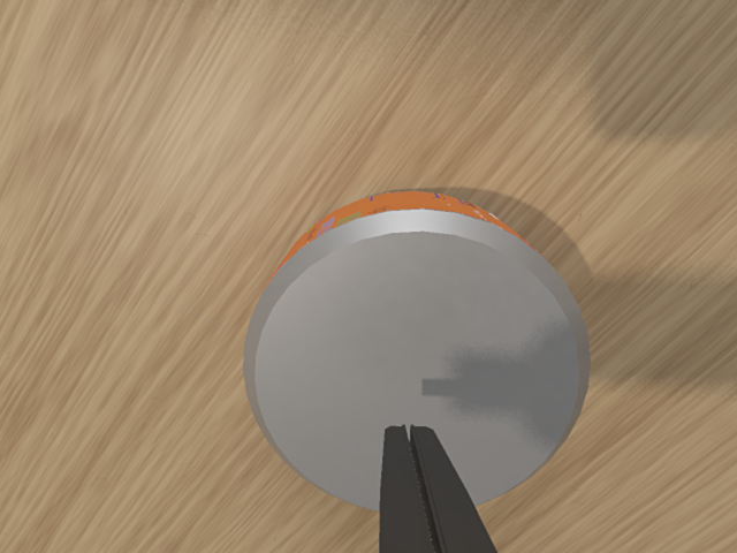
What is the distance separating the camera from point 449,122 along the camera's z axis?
0.133 meters

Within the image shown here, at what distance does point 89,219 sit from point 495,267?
118 mm

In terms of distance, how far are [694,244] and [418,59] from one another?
92mm

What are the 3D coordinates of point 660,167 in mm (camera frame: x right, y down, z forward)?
(77, -29, 137)

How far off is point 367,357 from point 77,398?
113 mm

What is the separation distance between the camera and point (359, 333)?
0.115m

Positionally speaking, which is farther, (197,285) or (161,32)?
(197,285)

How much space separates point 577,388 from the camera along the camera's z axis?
118 millimetres

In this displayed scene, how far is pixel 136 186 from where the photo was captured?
13.9cm

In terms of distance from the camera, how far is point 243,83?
0.428ft

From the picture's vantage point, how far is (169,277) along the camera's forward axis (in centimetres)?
14.8

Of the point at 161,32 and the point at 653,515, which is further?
the point at 653,515

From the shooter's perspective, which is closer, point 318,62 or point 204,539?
point 318,62

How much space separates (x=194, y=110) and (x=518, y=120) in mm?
88

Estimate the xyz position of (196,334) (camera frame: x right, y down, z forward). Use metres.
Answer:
(-0.056, 0.019, 0.154)

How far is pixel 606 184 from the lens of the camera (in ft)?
0.453

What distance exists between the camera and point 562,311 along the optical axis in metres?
0.112

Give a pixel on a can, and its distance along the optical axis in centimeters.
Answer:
(415, 347), 11.6 centimeters
